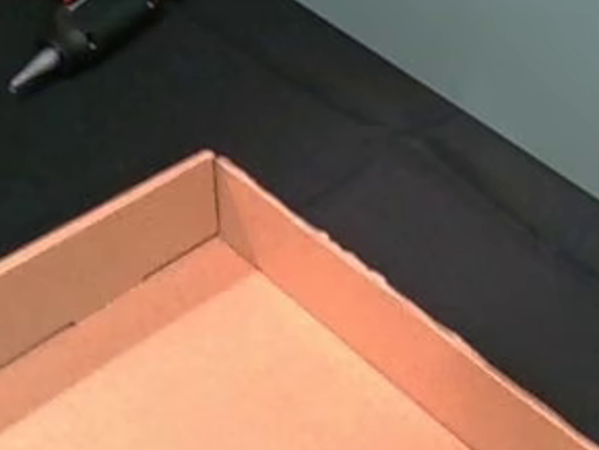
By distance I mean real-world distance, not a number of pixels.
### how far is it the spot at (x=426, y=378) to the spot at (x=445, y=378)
about 0.9 cm

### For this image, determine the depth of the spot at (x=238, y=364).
about 27.7 cm

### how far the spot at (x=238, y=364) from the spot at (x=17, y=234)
about 10.6 cm

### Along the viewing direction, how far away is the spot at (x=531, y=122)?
about 71.8 cm

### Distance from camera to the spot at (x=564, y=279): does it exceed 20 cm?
yes

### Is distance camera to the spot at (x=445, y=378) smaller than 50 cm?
yes

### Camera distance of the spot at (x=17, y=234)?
about 31.7 cm

